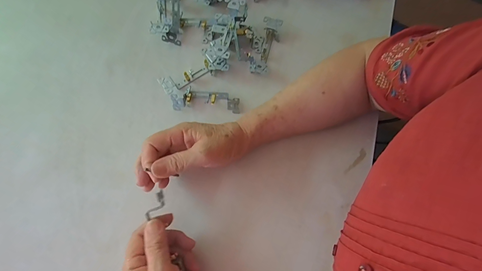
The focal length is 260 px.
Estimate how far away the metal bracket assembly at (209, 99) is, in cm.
40.0
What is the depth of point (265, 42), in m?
0.412
